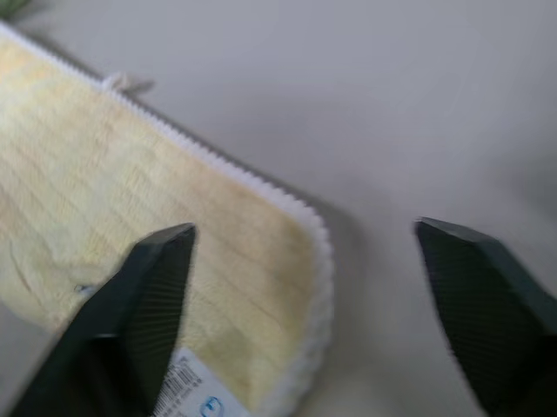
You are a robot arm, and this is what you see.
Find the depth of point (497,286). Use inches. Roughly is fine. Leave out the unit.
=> 3
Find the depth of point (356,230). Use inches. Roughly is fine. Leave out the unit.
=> 6
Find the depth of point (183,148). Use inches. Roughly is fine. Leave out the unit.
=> 8
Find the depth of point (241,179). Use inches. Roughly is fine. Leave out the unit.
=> 7
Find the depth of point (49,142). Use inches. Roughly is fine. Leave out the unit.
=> 9
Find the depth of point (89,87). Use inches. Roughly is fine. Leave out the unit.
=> 11
